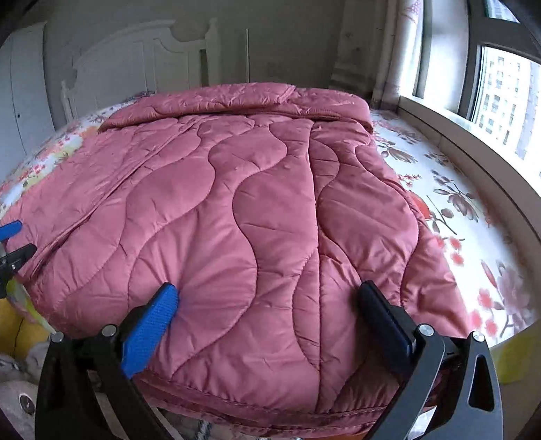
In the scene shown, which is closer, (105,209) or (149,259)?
(149,259)

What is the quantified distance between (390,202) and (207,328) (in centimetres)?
15.0

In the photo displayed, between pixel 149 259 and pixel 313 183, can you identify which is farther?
pixel 313 183

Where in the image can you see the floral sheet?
(459, 211)

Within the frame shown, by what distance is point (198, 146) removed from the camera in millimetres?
213

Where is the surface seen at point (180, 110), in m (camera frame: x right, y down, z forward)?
(-0.147, -0.179, 0.299)

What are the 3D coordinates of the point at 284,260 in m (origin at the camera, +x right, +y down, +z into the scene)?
(0.007, 0.021, 0.112)

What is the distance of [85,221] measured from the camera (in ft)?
0.443

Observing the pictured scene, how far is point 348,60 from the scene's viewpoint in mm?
687

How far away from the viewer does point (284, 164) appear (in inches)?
7.13

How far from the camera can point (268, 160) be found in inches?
7.32

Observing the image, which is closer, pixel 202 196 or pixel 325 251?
pixel 325 251

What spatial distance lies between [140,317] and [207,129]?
9.47 inches

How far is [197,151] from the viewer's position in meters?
0.202

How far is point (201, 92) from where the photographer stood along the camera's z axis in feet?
1.051

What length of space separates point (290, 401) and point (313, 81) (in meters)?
1.310

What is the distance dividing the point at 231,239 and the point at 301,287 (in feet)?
0.159

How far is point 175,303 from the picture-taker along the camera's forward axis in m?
0.092
